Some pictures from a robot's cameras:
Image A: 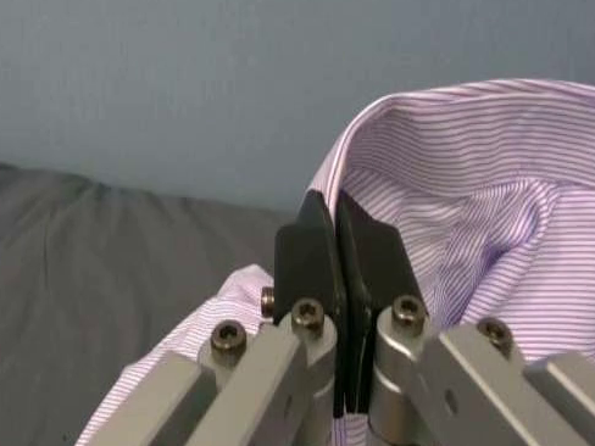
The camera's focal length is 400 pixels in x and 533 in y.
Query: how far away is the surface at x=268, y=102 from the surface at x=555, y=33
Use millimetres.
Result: Estimated: 318 mm.
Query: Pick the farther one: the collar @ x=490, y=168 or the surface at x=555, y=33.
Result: Probably the surface at x=555, y=33.
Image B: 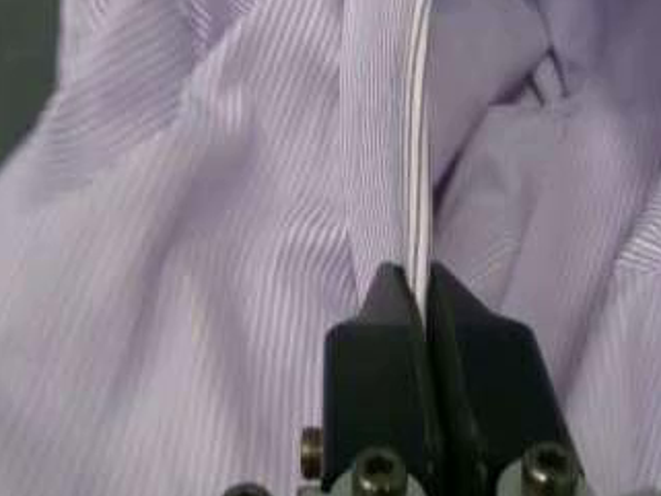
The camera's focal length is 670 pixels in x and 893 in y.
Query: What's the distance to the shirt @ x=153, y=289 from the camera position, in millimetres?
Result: 151 mm from the camera.
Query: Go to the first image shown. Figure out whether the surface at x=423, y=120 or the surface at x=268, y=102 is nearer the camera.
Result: Going with the surface at x=423, y=120.
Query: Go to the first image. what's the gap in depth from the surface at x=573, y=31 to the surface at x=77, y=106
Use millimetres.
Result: It's 93 mm farther away.
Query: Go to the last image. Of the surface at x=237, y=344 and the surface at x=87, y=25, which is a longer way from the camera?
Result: The more distant is the surface at x=87, y=25.
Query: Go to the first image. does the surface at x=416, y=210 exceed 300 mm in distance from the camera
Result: no
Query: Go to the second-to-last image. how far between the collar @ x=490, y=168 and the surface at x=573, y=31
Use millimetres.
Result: Roughly 353 mm.
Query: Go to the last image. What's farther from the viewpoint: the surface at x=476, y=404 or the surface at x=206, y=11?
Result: It's the surface at x=206, y=11.
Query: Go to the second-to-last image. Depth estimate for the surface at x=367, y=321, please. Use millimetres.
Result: Maybe 93 mm.
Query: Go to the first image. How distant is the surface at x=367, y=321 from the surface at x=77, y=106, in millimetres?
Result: Estimated: 534 mm.
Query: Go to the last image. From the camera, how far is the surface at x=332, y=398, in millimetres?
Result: Estimated at 103 mm.
